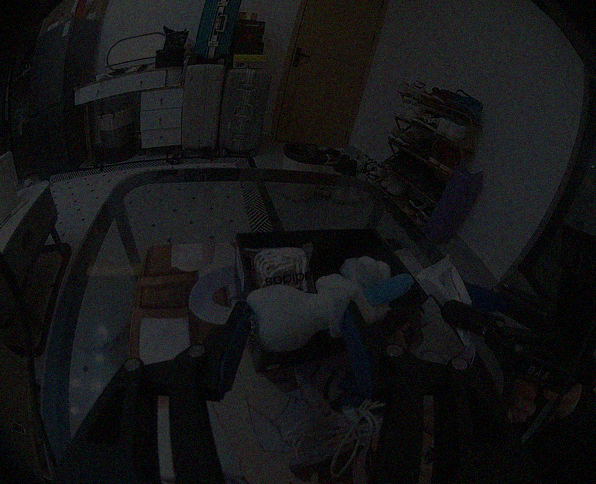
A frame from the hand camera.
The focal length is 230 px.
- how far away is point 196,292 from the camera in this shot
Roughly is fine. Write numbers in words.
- ten inches
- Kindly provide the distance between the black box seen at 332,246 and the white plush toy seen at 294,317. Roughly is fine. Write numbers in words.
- seven inches
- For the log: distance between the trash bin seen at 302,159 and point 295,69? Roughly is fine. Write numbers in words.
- fifty-six inches
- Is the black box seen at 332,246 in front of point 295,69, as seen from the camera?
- yes
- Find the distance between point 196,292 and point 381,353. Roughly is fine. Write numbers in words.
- nine inches
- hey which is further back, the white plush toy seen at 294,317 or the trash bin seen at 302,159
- the trash bin
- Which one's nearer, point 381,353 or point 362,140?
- point 381,353
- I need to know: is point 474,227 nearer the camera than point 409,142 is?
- yes
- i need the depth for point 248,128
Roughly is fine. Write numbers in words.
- sixty-three inches
